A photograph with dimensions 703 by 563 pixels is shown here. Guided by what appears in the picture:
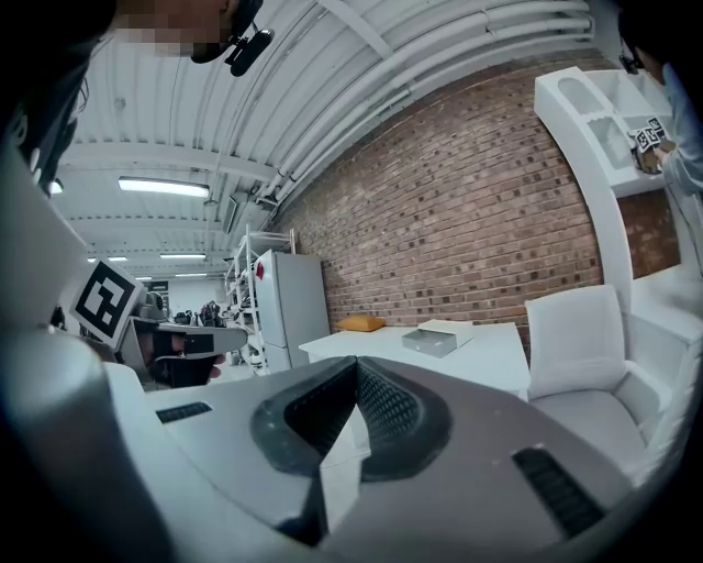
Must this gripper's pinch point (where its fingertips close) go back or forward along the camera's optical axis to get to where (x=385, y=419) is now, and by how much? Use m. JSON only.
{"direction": "back", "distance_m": 0.037}

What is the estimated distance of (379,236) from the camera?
1320mm

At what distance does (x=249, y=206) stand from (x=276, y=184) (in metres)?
0.818

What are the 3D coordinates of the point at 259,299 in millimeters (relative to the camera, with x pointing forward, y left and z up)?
(1558, 970, -226)

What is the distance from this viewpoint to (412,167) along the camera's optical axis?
1094 millimetres

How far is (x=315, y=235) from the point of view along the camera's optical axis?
1920mm

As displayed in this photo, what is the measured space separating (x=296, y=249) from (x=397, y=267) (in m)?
1.576

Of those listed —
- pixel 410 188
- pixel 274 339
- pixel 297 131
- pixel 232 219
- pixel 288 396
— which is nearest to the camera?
pixel 288 396

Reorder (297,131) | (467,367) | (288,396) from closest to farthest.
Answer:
(288,396) < (467,367) < (297,131)

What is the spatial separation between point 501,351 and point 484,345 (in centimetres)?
10.1

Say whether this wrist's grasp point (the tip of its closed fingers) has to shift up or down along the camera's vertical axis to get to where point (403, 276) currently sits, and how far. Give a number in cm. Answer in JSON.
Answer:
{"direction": "up", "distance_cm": 6.1}

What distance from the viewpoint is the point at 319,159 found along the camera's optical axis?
1.574m

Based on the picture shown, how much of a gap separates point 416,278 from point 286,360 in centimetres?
123.2

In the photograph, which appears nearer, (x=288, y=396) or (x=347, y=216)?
(x=288, y=396)

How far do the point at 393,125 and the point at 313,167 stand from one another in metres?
0.963

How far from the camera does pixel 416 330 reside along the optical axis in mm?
841

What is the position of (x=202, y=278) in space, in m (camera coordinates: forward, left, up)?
(3.650, 4.198, -0.033)

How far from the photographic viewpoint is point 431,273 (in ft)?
3.446

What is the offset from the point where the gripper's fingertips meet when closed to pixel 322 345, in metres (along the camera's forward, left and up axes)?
(0.927, 0.204, -0.395)

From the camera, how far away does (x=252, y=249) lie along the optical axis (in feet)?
6.991

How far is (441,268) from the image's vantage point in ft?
3.303

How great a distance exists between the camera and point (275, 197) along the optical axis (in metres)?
2.223

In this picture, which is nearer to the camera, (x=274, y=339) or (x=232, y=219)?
(x=274, y=339)

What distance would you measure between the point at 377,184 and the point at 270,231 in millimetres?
2453

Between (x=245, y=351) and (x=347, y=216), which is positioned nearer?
(x=347, y=216)

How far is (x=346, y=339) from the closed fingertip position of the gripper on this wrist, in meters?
1.075

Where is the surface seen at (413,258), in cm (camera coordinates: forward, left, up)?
(113.3, -41.7, 13.2)
